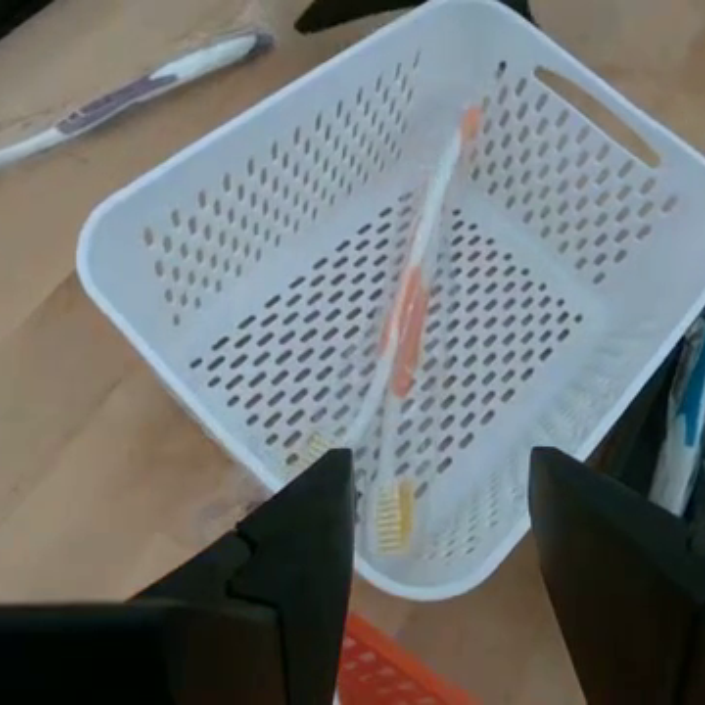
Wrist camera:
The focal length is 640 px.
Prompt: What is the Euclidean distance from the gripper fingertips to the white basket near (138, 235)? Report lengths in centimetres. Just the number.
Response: 13.0

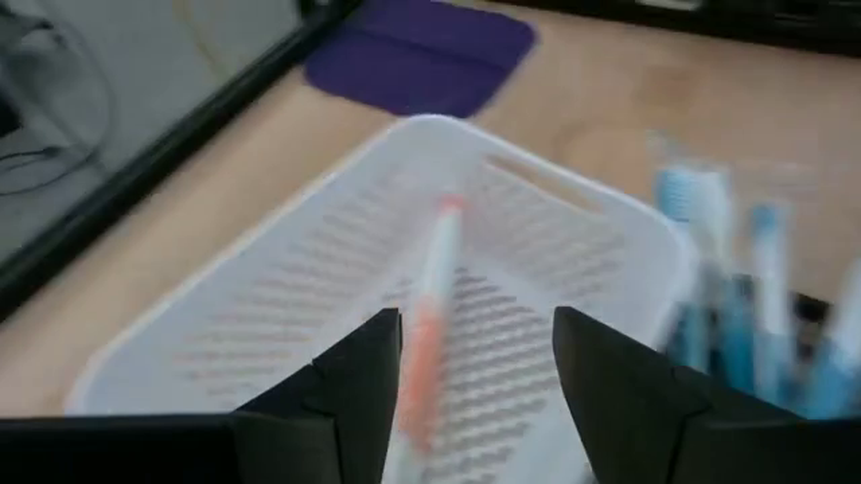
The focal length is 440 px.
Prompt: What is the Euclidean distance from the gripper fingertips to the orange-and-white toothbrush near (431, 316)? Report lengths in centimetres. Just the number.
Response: 13.0

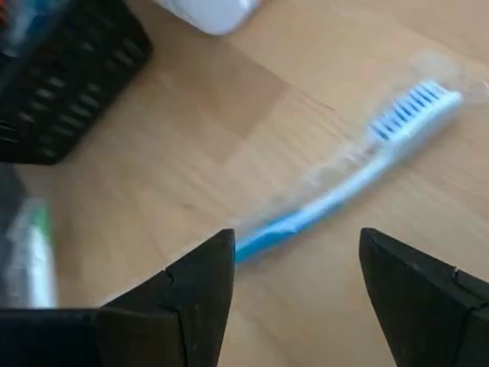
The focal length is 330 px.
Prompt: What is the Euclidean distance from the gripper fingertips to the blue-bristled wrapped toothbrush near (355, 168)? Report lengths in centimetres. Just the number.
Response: 3.9

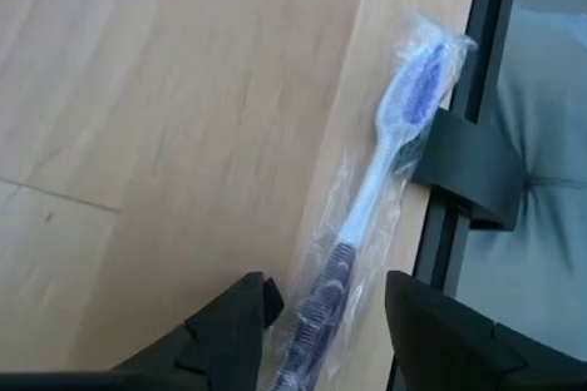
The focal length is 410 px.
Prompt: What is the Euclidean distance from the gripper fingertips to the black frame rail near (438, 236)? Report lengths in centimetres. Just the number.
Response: 4.6

